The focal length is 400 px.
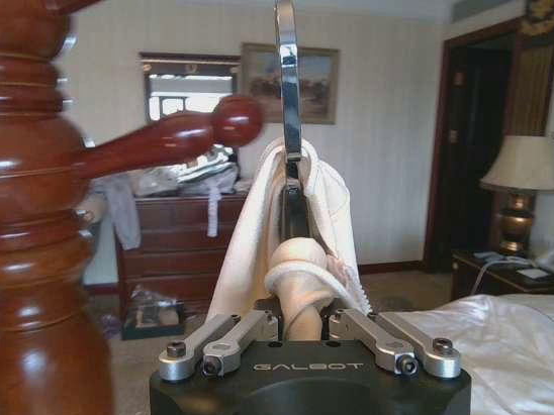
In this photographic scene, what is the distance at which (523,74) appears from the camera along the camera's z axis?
2.68 metres

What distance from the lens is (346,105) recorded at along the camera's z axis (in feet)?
11.33

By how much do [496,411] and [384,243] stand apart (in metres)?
2.75

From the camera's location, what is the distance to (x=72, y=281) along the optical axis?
0.843 feet

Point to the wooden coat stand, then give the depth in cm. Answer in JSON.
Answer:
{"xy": [20, 219], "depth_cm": 22.7}

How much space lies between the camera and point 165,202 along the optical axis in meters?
2.79

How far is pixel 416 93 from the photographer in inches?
140.84

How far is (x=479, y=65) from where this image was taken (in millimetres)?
3416

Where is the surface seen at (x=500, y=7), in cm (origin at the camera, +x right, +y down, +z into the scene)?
(160.7, -143.7, 287.0)

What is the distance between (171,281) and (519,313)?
220.0 centimetres

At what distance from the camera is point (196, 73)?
3082 millimetres

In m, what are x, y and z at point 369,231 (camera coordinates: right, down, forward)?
(0.867, 0.228, 3.739)

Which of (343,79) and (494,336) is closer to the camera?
(494,336)

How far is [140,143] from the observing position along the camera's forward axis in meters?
0.23

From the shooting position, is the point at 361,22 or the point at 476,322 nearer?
the point at 476,322

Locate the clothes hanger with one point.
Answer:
(288, 98)

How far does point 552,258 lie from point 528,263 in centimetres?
12.0

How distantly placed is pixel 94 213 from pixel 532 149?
265.4cm

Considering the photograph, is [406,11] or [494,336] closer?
[494,336]
